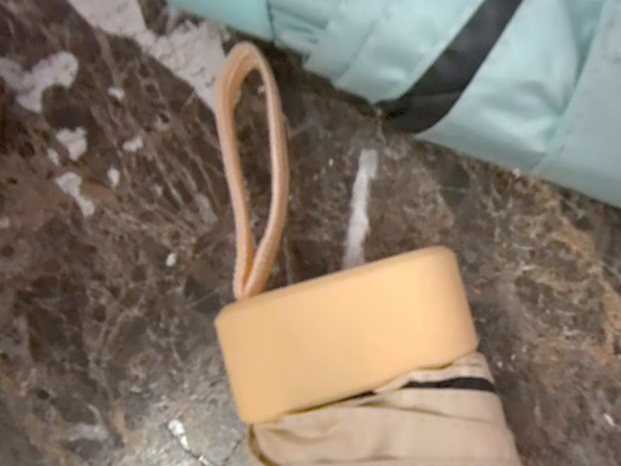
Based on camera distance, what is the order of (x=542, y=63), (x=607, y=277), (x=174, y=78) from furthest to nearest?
1. (x=174, y=78)
2. (x=607, y=277)
3. (x=542, y=63)

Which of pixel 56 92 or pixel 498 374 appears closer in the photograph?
pixel 498 374

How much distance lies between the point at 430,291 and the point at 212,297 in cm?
5.9

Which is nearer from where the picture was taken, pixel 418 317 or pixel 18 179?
pixel 418 317

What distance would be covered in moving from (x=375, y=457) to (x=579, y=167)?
0.227 feet

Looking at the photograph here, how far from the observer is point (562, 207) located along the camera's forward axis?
12.9 centimetres

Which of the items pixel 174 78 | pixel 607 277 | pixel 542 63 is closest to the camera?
pixel 542 63

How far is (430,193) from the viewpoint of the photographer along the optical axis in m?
0.135

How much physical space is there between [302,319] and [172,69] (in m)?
0.071

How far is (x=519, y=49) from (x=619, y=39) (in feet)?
0.061

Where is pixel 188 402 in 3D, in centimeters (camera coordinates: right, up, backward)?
(-2.9, -4.0, -14.0)

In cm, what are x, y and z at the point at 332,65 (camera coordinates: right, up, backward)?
(0.6, 3.2, -11.8)

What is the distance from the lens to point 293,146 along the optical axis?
141 mm

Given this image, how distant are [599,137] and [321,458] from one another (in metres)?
0.080

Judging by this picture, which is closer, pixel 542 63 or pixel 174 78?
pixel 542 63

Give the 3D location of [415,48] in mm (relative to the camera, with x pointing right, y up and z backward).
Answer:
(21, 33, -106)

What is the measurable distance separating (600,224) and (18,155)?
144mm

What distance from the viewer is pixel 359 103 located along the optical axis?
139 millimetres

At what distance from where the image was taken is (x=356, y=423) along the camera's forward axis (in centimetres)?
10.2

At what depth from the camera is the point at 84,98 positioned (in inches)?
5.86

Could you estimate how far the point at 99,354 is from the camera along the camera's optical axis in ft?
0.472

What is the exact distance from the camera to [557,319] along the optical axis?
0.417 ft

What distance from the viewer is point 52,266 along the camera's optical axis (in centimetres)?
14.7
